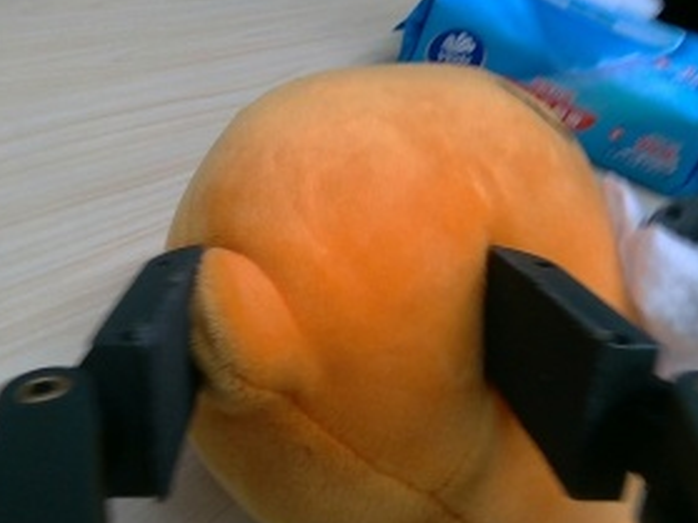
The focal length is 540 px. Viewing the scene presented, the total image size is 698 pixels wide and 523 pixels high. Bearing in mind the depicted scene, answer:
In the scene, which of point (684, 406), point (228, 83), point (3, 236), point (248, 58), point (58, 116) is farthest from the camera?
point (248, 58)

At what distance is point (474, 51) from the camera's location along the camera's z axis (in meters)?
0.337

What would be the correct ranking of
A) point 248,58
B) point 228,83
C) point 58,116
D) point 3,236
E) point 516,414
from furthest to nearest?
point 248,58, point 228,83, point 58,116, point 3,236, point 516,414

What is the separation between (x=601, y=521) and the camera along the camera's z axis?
3.90 inches

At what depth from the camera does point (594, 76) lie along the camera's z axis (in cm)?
32.2

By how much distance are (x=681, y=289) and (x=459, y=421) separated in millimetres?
58

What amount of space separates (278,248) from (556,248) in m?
0.051

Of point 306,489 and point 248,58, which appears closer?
point 306,489

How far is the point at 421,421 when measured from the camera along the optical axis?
9.4 cm

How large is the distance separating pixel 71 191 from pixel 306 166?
155mm

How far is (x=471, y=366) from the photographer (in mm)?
98

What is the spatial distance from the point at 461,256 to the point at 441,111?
0.099 ft

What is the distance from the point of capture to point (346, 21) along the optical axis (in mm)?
421

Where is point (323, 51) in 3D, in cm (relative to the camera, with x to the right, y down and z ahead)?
(-1.8, -14.4, 37.0)

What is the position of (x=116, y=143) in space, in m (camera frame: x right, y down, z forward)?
(-0.107, -0.054, 0.240)

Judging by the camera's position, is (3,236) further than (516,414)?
Yes

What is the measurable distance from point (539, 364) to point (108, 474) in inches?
2.46

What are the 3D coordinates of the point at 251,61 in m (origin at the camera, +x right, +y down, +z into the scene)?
(-0.061, -0.125, 0.333)

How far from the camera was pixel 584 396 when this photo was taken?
7.4 cm

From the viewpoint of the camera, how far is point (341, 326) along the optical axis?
0.092 metres

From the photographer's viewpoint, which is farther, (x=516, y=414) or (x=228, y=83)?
(x=228, y=83)

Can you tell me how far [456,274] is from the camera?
0.323ft

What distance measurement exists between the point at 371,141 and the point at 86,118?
201mm
